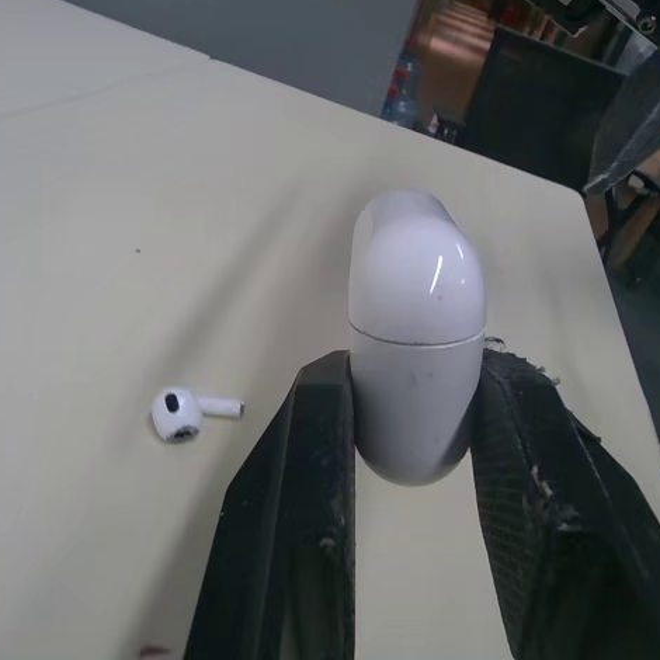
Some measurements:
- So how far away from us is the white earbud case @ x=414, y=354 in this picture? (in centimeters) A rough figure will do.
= 8
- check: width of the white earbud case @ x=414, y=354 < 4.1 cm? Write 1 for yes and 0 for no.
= 1
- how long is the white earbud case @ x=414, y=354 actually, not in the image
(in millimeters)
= 46
